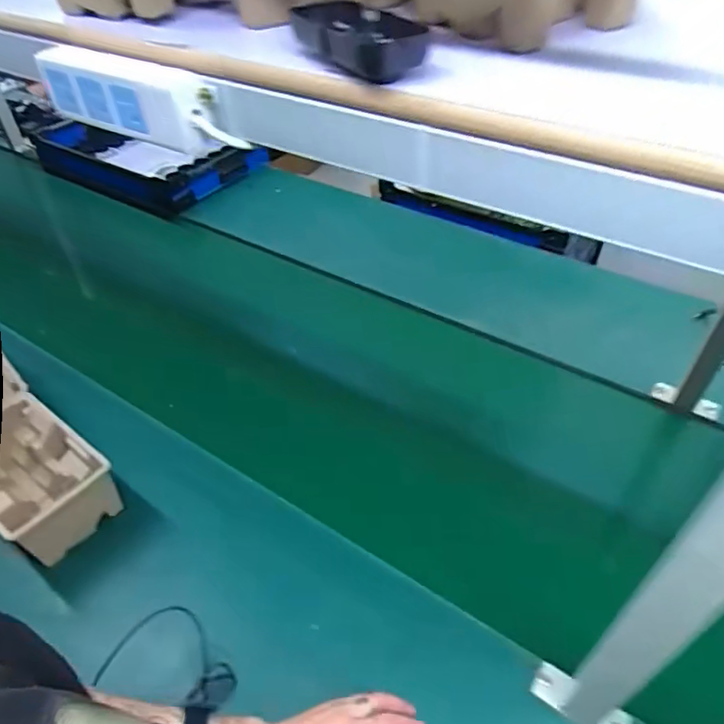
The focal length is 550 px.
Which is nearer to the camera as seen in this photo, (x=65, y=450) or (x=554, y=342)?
(x=65, y=450)

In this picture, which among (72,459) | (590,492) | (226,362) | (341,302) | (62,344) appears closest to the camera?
(72,459)

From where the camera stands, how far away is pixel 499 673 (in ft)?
2.213

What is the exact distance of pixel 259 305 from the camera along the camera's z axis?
131.6cm

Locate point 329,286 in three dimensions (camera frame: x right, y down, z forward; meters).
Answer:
(-0.073, -0.172, 1.248)

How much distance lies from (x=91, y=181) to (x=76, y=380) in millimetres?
844

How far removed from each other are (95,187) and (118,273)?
0.304m

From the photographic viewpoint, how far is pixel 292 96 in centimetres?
37.6

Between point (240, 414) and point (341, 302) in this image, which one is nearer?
point (341, 302)

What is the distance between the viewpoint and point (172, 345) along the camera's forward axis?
143.9 centimetres

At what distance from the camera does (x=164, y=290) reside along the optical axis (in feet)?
4.737

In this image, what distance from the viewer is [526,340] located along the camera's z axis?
3.735ft

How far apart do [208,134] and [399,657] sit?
0.662m

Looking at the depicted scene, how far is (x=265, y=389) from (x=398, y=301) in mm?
408

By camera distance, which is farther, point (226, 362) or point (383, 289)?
point (226, 362)

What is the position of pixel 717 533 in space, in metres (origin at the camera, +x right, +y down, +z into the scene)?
(0.226, 0.109, 0.349)

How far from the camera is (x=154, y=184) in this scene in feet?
4.818

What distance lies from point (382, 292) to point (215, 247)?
0.450 metres

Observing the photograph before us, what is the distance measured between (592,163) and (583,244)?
1.434m

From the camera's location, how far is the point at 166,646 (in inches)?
24.97

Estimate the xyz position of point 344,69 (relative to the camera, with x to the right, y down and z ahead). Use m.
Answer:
(-0.012, -0.190, 0.360)

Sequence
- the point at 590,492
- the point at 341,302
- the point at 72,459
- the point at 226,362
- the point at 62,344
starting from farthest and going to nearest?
the point at 62,344 → the point at 226,362 → the point at 341,302 → the point at 590,492 → the point at 72,459

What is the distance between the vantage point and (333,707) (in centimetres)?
53.9
